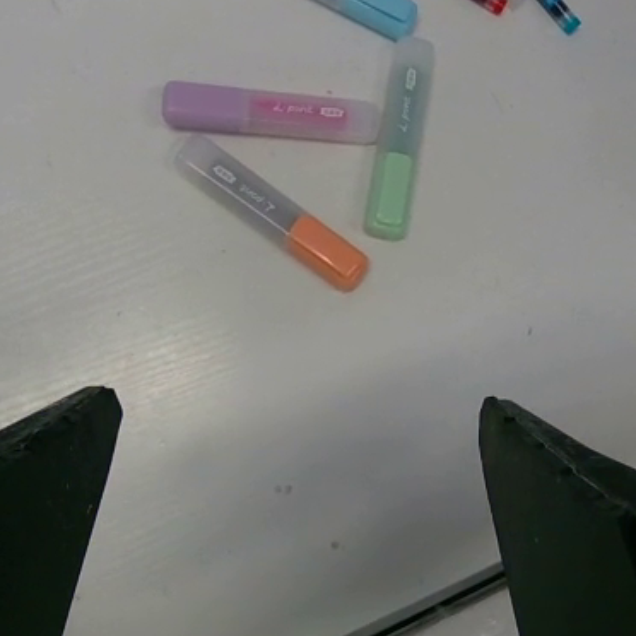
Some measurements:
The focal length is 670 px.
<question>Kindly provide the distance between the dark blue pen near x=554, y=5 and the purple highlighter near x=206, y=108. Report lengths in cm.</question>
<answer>Approximately 22.3cm.</answer>
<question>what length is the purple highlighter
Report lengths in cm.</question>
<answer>I make the purple highlighter about 11.8cm.</answer>
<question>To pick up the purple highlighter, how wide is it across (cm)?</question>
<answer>It measures about 2.3cm.</answer>
